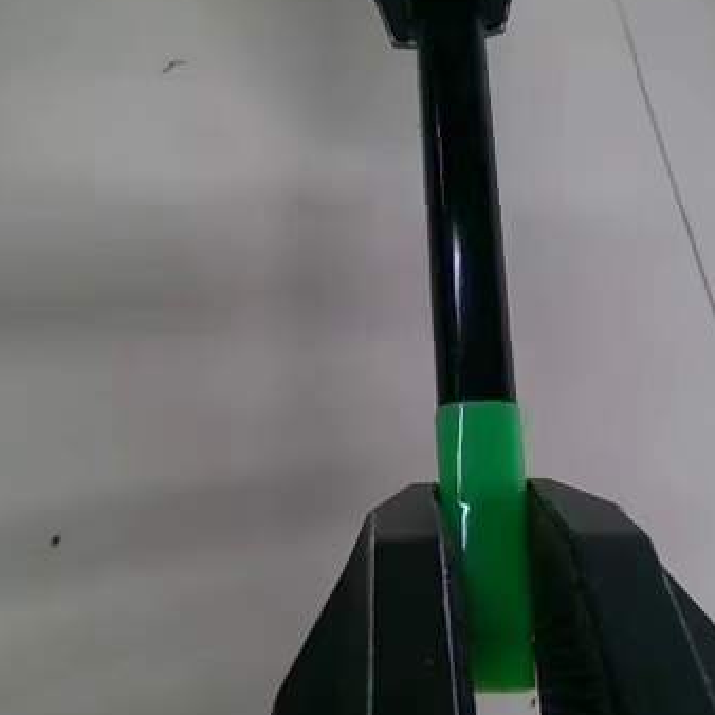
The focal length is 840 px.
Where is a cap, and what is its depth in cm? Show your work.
Location: (485, 487)
Edges: (479, 403), (491, 690)
Size in pixels = √((491 − 479)² + (690 − 403)²) = 287 px
True size ≈ 3.3 cm
Distance from the camera = focal length × true size ÷ size in pixels = 840 × 3.3 ÷ 287 = 9.7 cm
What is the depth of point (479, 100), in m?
0.116
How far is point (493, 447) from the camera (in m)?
0.098
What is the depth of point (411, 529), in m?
0.081
